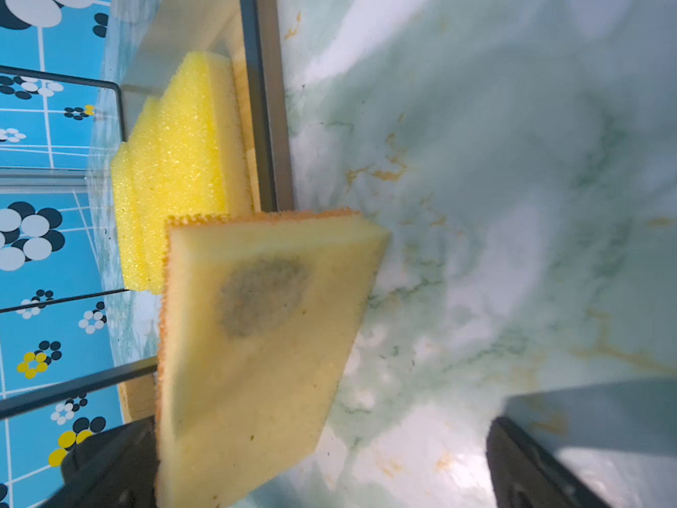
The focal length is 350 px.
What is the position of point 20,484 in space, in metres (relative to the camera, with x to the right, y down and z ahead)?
(-0.587, 0.396, 0.617)

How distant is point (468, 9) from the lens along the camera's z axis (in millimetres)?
92

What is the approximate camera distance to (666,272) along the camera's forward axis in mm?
71

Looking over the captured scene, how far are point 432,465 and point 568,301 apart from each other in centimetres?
7.0

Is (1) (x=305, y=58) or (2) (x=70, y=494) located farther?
(1) (x=305, y=58)

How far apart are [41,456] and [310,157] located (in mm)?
847

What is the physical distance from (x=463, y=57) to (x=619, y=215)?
0.053 meters

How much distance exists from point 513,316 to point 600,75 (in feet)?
0.182

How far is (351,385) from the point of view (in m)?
0.145

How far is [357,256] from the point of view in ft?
0.373

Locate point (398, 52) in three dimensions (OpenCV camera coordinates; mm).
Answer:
(19, -61, 109)

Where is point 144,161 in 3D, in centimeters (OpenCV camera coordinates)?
(-13.3, -6.0, 22.7)

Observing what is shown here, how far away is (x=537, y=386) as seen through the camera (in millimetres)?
92

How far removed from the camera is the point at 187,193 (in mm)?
173

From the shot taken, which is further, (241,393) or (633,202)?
(241,393)

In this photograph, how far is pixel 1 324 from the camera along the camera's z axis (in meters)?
0.643

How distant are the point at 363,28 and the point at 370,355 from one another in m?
0.112

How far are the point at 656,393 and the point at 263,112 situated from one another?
14.9 cm

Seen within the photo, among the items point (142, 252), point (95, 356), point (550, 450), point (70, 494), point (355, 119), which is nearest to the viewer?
point (70, 494)

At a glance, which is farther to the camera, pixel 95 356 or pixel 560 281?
pixel 95 356

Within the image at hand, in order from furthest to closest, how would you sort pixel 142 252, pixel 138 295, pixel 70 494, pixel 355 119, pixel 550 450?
pixel 138 295, pixel 142 252, pixel 355 119, pixel 550 450, pixel 70 494

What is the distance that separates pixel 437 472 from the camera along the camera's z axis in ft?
0.388

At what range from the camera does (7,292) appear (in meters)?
0.658
